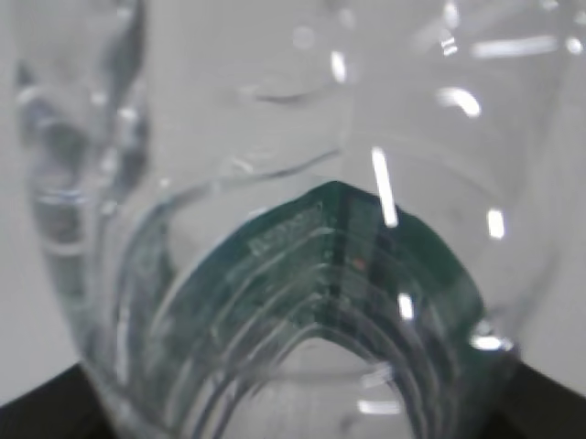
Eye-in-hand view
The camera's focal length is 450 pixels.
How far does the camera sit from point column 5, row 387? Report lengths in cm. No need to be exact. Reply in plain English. It's about 28cm away.
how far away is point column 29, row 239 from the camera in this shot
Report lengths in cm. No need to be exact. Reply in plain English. Roughly 27cm.
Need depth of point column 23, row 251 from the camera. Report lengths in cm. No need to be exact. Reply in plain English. Its depth is about 27cm.
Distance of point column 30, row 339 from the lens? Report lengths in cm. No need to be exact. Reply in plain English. Depth: 29cm.
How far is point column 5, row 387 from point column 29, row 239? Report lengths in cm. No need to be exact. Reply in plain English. Estimated: 10cm.
